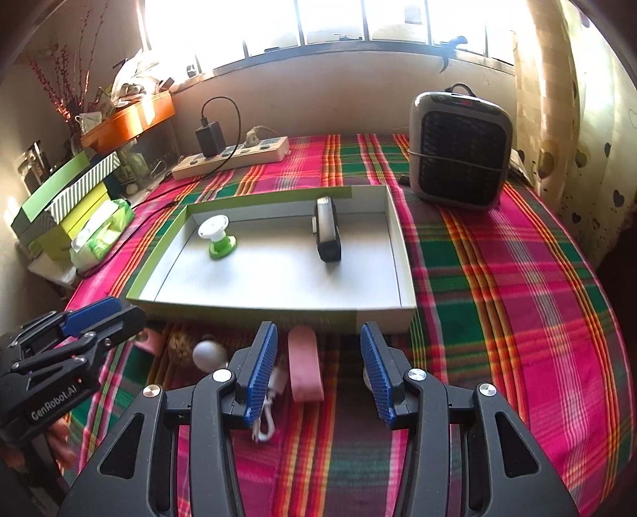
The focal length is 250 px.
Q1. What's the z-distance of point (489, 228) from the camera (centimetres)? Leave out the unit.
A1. 22.5

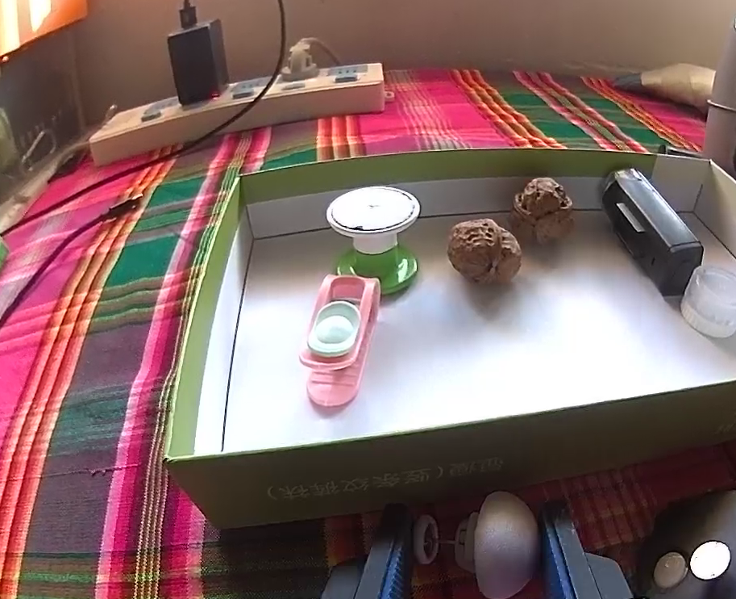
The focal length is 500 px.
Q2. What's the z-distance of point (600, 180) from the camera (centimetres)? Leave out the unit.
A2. 22.2

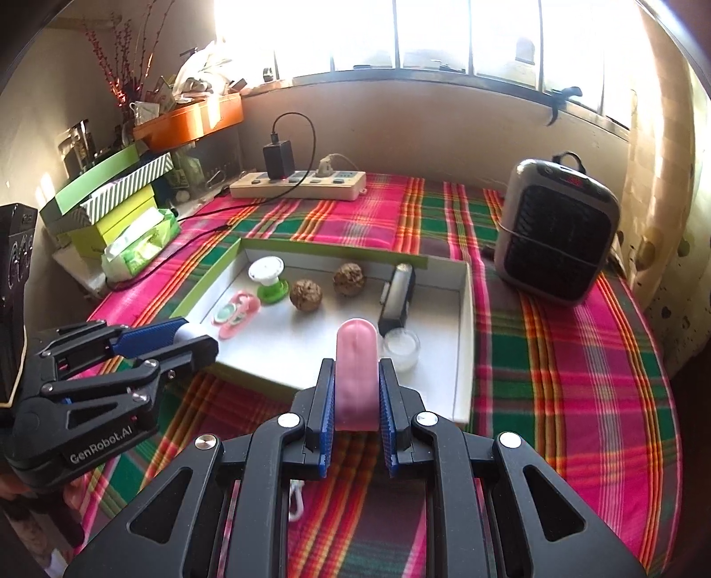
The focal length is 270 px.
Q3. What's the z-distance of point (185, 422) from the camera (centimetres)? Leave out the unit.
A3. 16.8

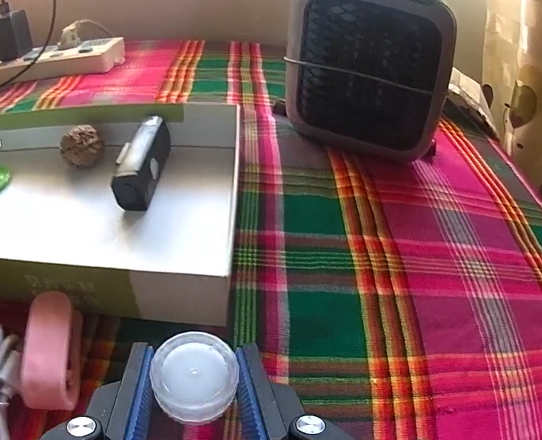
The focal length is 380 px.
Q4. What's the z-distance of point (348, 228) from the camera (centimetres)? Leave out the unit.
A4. 21.6

